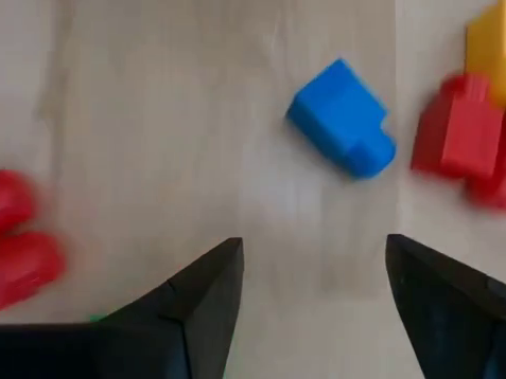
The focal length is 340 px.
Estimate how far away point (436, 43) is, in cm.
21.8
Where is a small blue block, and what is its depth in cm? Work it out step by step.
Location: (336, 112)
Edge pixels: (310, 83), (384, 167)
Span in the image = sqrt((384 - 310)^2 + (167 - 83)^2) = 112 px
Real span ≈ 5.8 cm
Depth = focal length * real span / span in the image = 340 * 5.8 / 112 = 17.6 cm
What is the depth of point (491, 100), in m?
0.20
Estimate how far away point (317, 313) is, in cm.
19.0
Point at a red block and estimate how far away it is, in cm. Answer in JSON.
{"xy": [459, 125], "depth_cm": 18.0}
